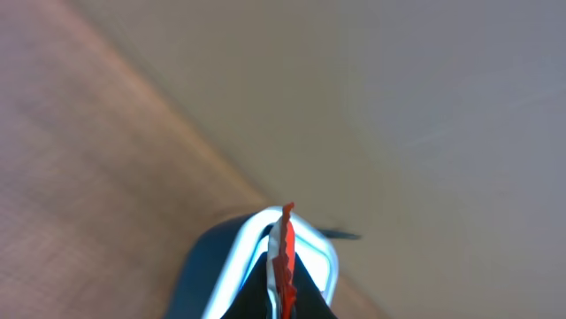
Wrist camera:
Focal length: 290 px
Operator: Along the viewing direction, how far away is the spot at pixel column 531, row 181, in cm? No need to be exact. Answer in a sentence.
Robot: I'd say 22 cm.
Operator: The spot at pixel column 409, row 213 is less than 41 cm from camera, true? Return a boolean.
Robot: True
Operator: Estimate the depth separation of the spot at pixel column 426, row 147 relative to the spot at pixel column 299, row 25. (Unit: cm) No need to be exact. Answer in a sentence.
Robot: That's about 3 cm.
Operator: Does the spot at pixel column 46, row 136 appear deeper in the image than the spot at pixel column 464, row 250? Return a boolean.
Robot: False
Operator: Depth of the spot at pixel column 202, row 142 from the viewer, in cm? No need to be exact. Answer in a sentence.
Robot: I'd estimate 29 cm.
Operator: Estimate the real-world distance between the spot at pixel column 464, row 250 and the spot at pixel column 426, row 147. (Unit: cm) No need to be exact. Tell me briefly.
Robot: Around 14 cm, point to point.
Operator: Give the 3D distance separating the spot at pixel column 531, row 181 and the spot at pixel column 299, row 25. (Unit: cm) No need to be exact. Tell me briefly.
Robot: Best guess: 22 cm.
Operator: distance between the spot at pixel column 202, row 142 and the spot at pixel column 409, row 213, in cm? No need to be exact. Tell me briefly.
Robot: Best guess: 22 cm.
